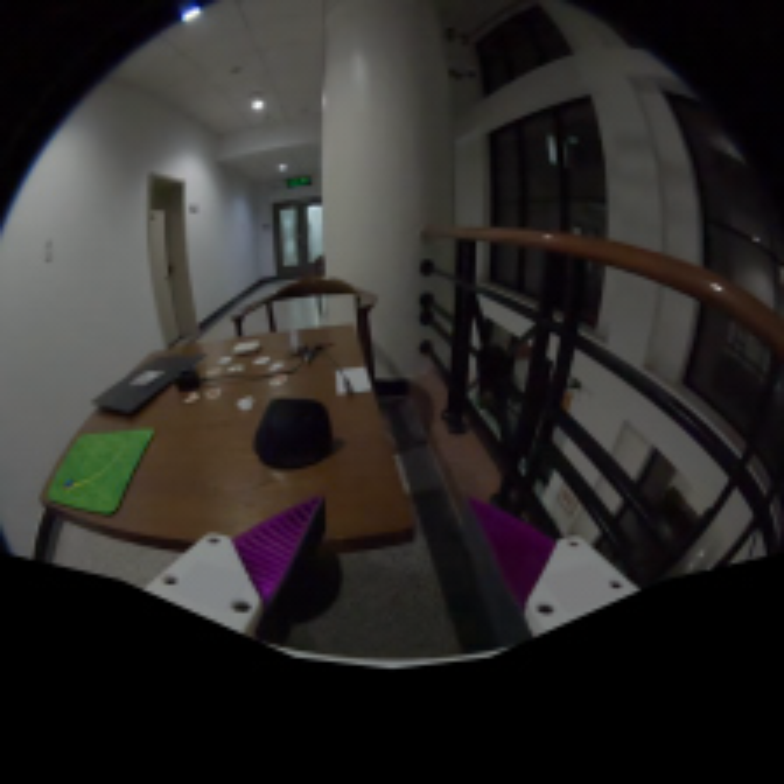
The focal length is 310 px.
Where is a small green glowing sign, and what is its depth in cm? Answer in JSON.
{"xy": [299, 180], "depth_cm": 526.7}
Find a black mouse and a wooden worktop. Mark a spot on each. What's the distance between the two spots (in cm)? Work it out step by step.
Black mouse: pixel (292, 432), depth ≈ 35.8 cm
Wooden worktop: pixel (194, 484), depth ≈ 32.3 cm
Offset across the image ≈ 15.3 cm
Depth offset = 35.8 - 32.3 = 3.5 cm
Straight-line distance = sqrt(offset across the image^2 + depth offset^2) = sqrt(15.3^2 + 3.5^2) = 15.7 cm
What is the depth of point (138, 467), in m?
0.333
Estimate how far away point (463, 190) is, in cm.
531.0
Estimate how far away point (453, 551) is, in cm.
97.1
